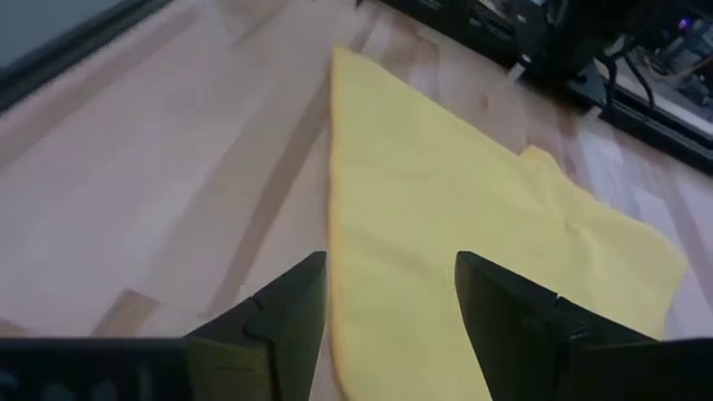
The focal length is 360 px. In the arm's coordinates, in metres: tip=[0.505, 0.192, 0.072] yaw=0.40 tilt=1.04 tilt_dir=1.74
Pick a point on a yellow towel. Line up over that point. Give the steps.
Yellow towel: pixel (437, 194)
Spot straight below the gripper: (314, 337)
Offset right in the image ≈ 0.082 m
Offset up in the image ≈ 0.107 m
Image right, in the arm's axes = (cos(yaw), sin(yaw)) = (cos(0.40), sin(0.40)) = (0.921, 0.389)
Image up, in the arm's axes = (-sin(yaw), cos(yaw)) = (-0.389, 0.921)
Move = offset right × image right + offset up × image up = 0.082 × (0.921, 0.389) + 0.107 × (-0.389, 0.921) = (0.034, 0.130) m
Target = tip + move = (0.505, 0.192) + (0.034, 0.130) = (0.539, 0.322) m
Distance to move = √(0.034² + 0.130²) = 0.134 m
Lined up before moving (within 0.02 m)? 0.134 ≥ 0.02, so no
